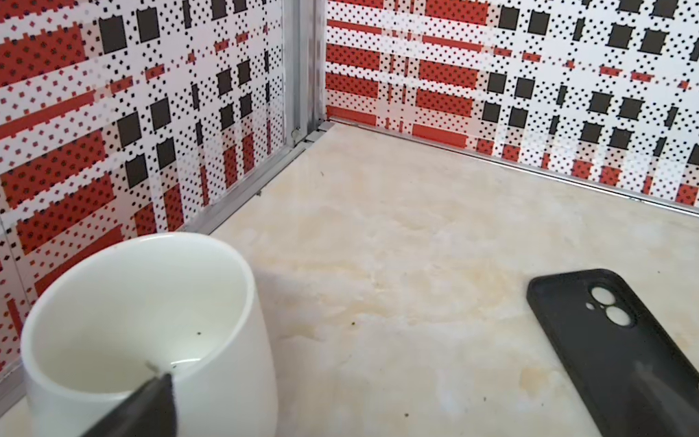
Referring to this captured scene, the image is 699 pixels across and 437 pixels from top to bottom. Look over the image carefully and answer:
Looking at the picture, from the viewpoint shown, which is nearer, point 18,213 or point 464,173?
point 18,213

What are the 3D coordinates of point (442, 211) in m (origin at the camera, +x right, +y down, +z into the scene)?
(0.084, -0.008, 0.407)

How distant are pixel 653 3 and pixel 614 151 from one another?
0.495ft

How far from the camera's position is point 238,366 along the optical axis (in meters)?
0.19

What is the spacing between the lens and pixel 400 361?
291 millimetres

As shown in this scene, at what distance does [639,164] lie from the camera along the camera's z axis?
473 mm

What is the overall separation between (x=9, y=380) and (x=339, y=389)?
0.22 metres

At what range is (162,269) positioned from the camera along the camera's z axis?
9.24 inches

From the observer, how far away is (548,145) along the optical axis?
1.646 feet

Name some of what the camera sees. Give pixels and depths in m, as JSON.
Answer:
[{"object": "case", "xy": [586, 326], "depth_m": 0.308}, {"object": "white cup", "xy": [159, 346], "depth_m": 0.255}]

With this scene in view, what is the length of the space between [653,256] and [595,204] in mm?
72

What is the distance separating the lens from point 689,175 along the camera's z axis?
1.505 feet

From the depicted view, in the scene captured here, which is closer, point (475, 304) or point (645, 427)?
point (645, 427)

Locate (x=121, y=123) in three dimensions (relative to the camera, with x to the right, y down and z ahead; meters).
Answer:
(-0.167, -0.069, 0.358)

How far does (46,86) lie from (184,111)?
122 mm

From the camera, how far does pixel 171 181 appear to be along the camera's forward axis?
0.43 metres

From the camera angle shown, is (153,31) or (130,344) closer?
(130,344)

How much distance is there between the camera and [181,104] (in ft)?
1.34
